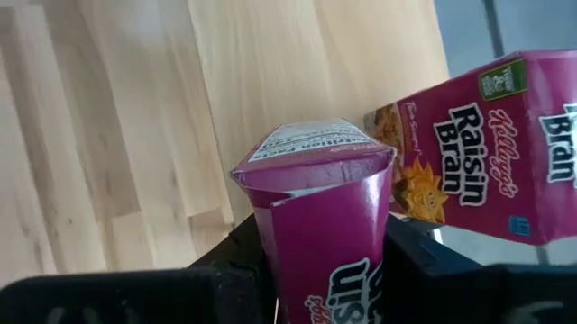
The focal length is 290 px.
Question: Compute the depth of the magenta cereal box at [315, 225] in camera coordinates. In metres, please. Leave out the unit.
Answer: 0.059

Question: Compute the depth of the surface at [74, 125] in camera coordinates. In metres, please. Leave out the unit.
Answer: 0.298

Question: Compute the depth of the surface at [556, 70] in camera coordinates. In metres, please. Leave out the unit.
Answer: 0.101

